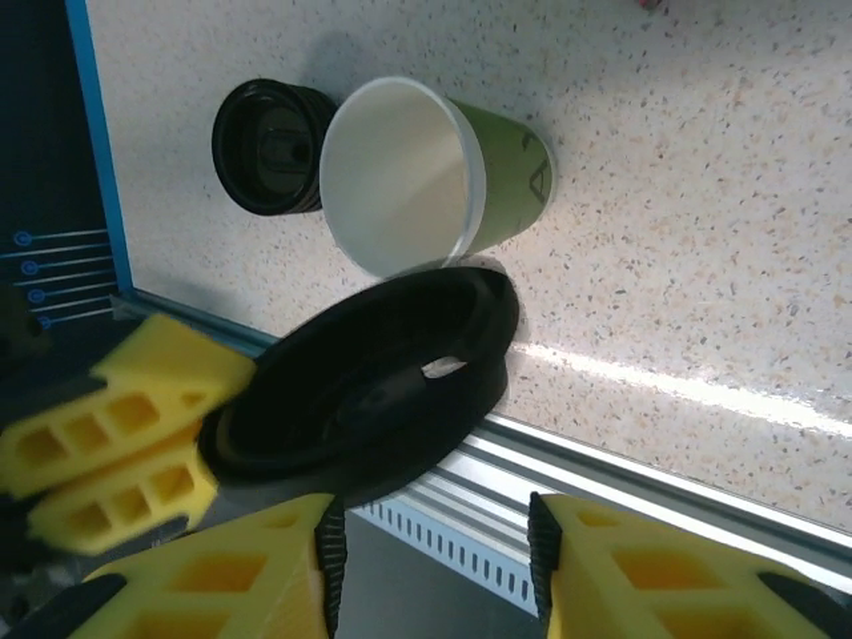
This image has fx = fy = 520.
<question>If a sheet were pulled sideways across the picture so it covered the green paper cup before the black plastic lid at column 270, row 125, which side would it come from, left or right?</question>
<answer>Right</answer>
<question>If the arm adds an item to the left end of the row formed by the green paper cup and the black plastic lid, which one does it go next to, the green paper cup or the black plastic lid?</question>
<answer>The black plastic lid</answer>
